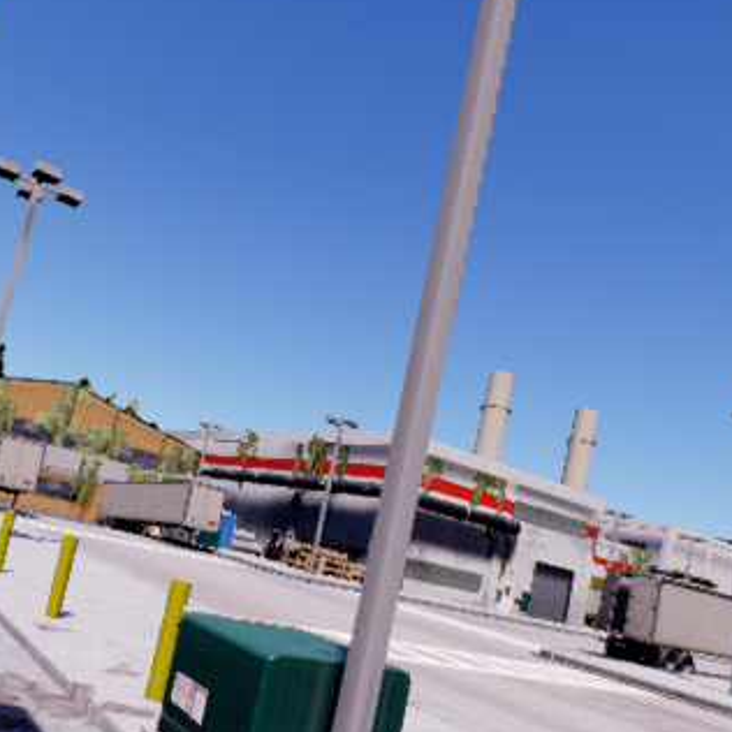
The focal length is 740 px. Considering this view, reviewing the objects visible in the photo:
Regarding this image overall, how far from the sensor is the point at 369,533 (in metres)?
52.8

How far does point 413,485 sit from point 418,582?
50481 millimetres

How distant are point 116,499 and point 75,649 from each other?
48472 mm

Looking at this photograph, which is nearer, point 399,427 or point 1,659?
point 399,427

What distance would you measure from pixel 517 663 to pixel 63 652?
17.4 meters

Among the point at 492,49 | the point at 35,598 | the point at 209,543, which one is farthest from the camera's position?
the point at 209,543

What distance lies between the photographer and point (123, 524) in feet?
175

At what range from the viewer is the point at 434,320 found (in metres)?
5.26

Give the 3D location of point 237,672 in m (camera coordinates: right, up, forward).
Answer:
(-0.90, -2.17, 4.93)

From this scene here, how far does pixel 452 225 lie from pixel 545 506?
59713 millimetres

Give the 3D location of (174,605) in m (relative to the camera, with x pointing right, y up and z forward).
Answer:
(-1.89, -2.40, 6.94)

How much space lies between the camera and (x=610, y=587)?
3497 centimetres

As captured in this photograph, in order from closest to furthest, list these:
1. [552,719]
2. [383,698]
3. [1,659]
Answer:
[383,698]
[1,659]
[552,719]

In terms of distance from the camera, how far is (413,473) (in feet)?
16.6

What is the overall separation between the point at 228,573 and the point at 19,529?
10005 millimetres

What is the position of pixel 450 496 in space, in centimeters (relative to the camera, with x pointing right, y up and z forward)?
(590, -994, 5570)

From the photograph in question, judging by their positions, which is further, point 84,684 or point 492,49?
point 84,684

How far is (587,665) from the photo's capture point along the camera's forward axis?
2531 centimetres

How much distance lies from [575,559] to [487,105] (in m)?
63.4

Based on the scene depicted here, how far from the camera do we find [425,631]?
85.0 ft

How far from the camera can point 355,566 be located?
158 ft

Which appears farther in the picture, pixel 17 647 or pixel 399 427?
pixel 17 647

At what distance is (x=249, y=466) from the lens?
6826cm
